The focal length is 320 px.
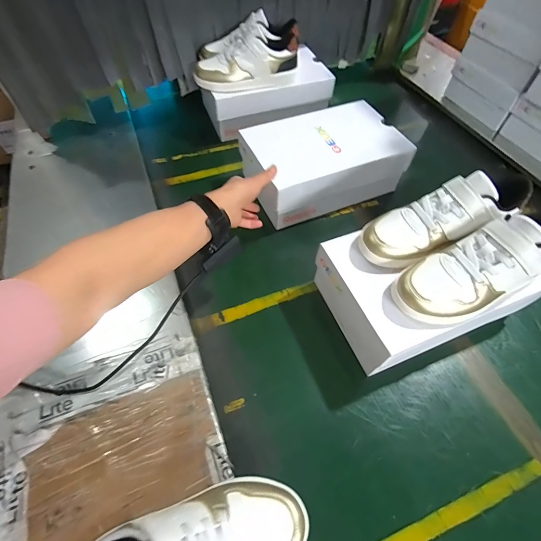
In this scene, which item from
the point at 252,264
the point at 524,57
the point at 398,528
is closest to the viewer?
the point at 398,528

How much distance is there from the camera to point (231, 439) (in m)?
0.420

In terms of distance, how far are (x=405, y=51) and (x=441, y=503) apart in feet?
3.695

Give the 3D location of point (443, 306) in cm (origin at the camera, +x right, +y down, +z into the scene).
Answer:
(20.9, 4.4, 38.3)

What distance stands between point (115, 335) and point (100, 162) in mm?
440

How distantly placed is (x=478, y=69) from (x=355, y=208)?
0.500m

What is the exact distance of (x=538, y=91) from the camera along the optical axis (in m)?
0.679

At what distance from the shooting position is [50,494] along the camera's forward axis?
1.214ft

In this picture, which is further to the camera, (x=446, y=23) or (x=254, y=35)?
(x=446, y=23)

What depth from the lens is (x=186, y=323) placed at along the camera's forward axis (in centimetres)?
49.1

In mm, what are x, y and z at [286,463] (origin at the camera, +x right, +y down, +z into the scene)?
(21, 248, 408)

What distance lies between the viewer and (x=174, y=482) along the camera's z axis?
1.220 feet

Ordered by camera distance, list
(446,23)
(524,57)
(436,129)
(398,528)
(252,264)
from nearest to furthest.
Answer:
(398,528)
(252,264)
(524,57)
(436,129)
(446,23)

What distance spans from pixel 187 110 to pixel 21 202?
1.489 feet

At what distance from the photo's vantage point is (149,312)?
1.628 ft

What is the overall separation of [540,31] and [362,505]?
924 millimetres

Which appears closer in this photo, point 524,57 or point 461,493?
point 461,493

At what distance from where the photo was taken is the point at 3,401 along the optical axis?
0.430m

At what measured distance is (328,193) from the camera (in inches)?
23.71

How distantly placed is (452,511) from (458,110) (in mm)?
905

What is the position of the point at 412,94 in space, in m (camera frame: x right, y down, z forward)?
(0.412, -0.512, 0.919)

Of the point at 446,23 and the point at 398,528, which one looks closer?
the point at 398,528

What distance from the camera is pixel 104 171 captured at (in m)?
0.694
